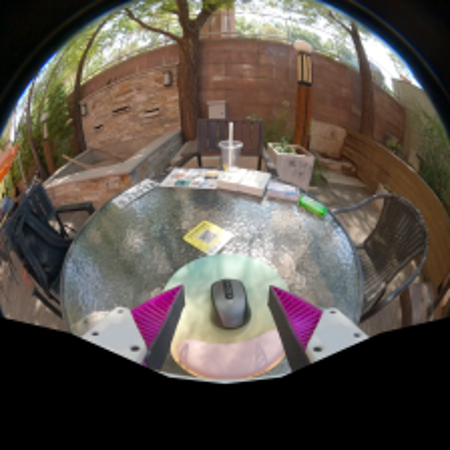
**Of the yellow card seen at [207, 238] and the dark grey computer mouse seen at [228, 302], which has the smaller depth?**
The dark grey computer mouse

**Estimate how far from the lens the planter box seen at [292, 161] is.**
161.0 centimeters

**From this vantage point, how far off is the pale pastel mouse mat seen at [226, 342]?**
22.3 centimeters

**What's the camera's distance to the straw seen at [232, 153]?**
61.5 centimeters

**I'm curious how wide the dark grey computer mouse seen at [228, 302] is.**
5.1 centimeters

